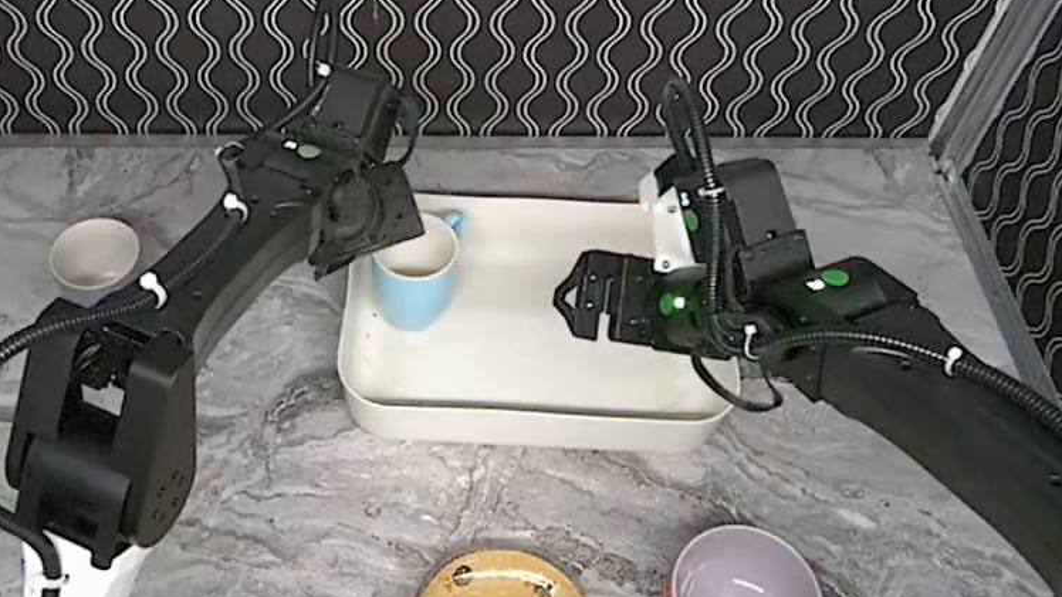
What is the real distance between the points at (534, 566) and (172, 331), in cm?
43.1
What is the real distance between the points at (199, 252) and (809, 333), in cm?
35.9
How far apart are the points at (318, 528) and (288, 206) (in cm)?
36.3
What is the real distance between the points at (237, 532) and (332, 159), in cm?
37.7
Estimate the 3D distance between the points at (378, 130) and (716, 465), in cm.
45.3
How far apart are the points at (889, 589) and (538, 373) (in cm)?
35.0
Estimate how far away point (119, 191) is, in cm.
117.8
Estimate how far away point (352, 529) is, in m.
0.935
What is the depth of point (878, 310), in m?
0.602
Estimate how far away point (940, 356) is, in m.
0.549
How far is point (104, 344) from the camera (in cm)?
60.5
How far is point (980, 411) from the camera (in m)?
0.531
